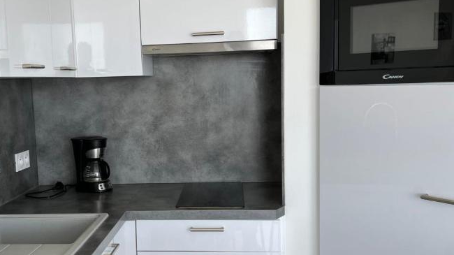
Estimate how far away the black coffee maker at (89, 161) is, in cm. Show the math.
Edges: (88, 135), (94, 192)
Physical size: about 30.9 cm
Apparent size = sqrt((94 - 88)^2 + (192 - 135)^2) = 57 px
Focal length: about 510 px
Distance from the camera = focal length * physical size / apparent size = 510 * 30.9 / 57 = 276.5 cm
